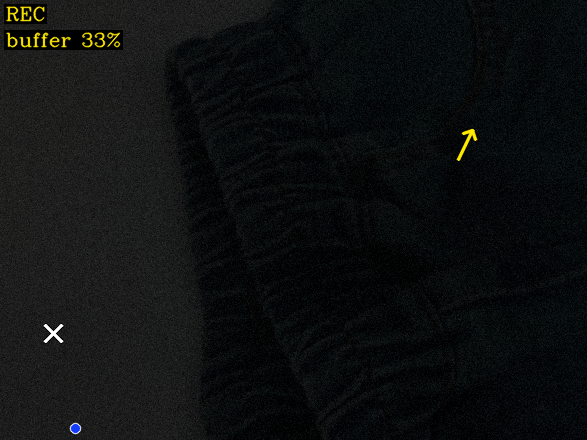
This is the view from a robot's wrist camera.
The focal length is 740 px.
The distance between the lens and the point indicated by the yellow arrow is twenty-seven centimetres.
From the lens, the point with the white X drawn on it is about twenty-five centimetres away.
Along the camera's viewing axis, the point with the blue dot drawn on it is twenty-four centimetres out.
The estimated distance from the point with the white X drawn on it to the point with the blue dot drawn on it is three centimetres.
